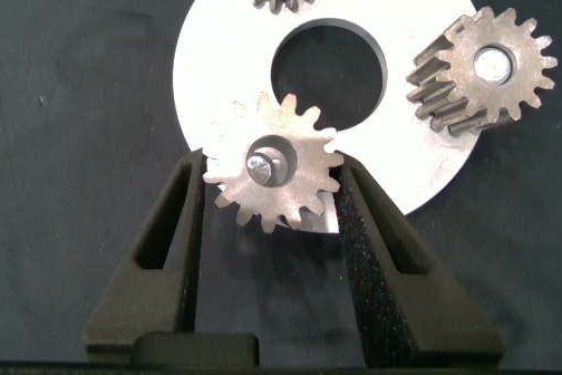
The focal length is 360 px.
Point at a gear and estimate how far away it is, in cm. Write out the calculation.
Location: (271, 162)
Edges: (267, 232), (277, 108)
Span in pixels = √((277 - 267)² + (232 - 108)²) = 124 px
True span ≈ 3.6 cm
Distance from the camera = focal length × true span / span in pixels = 360 × 3.6 / 124 = 10.5 cm
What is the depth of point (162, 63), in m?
0.175
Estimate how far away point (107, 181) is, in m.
0.173
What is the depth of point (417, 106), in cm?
16.1
